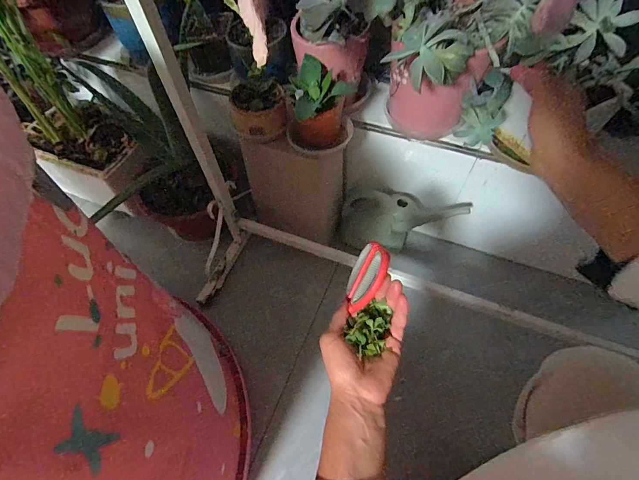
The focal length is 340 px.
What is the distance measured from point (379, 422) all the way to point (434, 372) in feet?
1.497

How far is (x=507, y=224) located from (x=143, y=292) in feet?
2.446

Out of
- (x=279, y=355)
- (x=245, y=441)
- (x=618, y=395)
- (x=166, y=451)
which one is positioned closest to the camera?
(x=166, y=451)

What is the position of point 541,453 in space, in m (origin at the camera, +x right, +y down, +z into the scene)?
(0.155, 0.149, 0.238)

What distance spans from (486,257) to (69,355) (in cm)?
86.8

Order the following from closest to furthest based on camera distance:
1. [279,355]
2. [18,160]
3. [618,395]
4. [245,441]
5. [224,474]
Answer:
[18,160] → [618,395] → [224,474] → [245,441] → [279,355]

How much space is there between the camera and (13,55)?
25.72 inches

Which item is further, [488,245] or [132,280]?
[488,245]

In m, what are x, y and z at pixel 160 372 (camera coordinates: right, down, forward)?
(-0.198, 0.164, 0.409)

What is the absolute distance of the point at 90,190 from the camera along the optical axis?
0.842 meters

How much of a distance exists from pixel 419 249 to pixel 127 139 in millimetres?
774

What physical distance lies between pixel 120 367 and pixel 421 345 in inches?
23.43

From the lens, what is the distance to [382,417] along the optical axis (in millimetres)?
341

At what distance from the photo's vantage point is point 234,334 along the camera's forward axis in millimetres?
784

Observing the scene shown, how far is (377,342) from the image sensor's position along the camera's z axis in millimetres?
380

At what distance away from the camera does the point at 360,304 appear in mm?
398

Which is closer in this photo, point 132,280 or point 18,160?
point 18,160

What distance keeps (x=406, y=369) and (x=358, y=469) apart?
18.31 inches

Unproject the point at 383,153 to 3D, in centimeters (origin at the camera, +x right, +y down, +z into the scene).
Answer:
(13.8, -18.9, 73.8)

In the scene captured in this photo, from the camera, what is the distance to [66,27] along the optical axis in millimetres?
794

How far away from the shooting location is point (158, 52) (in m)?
0.464

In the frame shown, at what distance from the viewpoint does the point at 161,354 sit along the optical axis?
1.412ft

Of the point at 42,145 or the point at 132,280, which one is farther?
the point at 42,145
